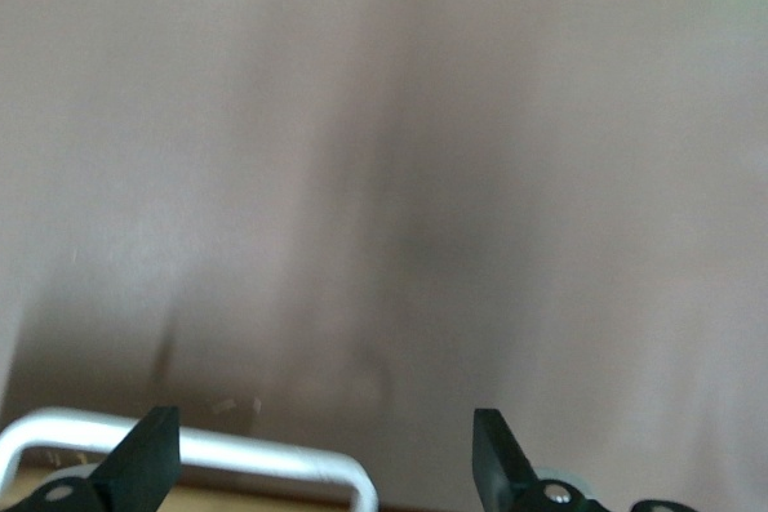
[request] What horizontal-and-vertical displacement aligns the gripper with the white handle at (69,428)?
[reply] 0.123 m to the left; 0.034 m down
[request] Looking down the gripper's axis, how far ahead of the tips is the white handle at (69,428)?
[reply] 0.061 m
